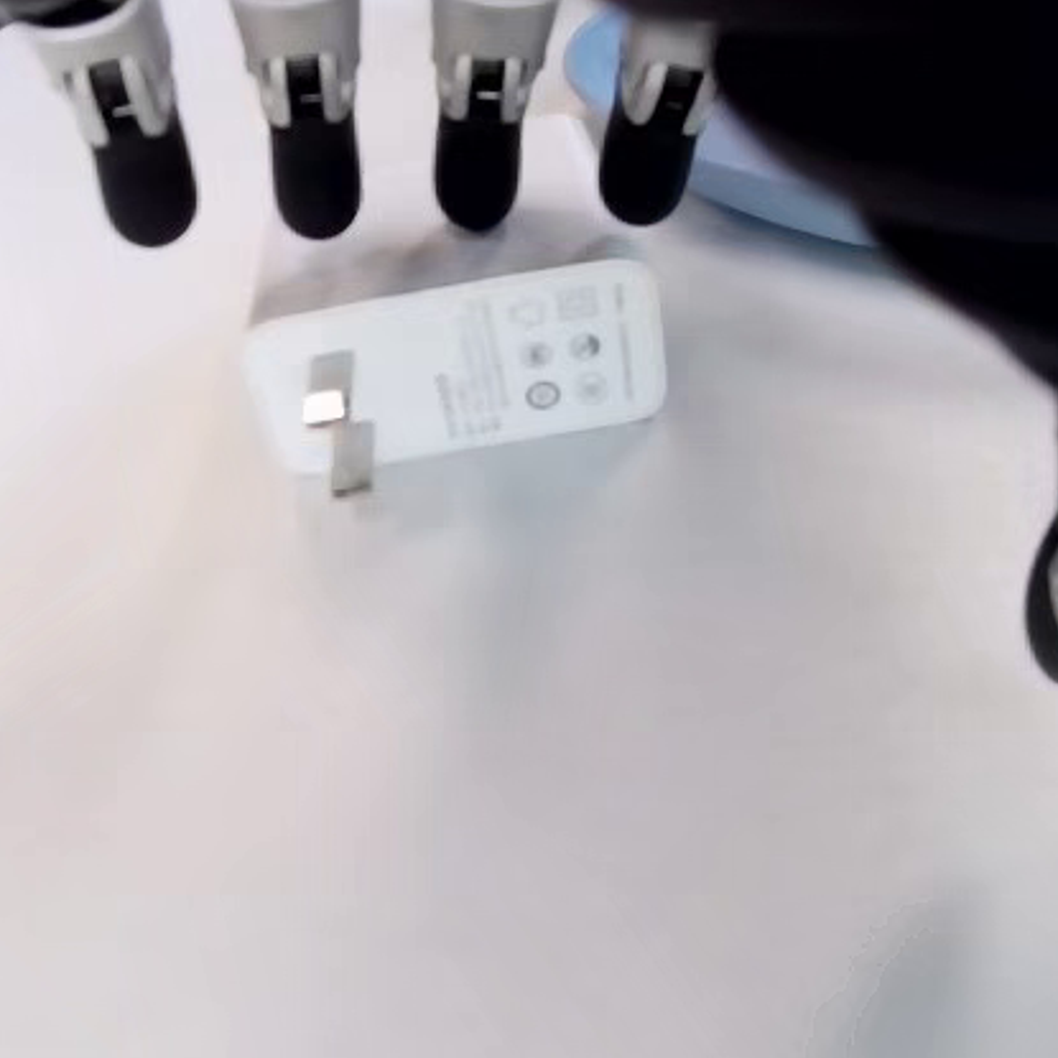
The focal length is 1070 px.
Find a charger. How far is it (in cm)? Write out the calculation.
Position in the image: (470, 381)
Opposite edges: (246, 355), (637, 258)
Size in pixels = √((637 − 246)² + (355 − 258)²) = 403 px
True size ≈ 6.2 cm
Depth = focal length × true size ÷ size in pixels = 1070 × 6.2 ÷ 403 = 16.5 cm
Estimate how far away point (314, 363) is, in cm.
16.5
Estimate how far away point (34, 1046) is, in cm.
11.3
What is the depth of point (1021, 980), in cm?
9.9
